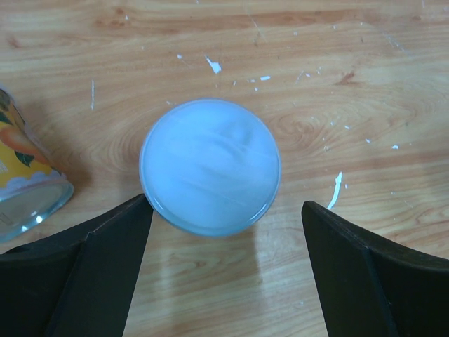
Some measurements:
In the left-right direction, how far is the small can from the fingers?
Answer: Left: 9.2 centimeters
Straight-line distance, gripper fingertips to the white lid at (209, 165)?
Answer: Approximately 2.7 centimeters
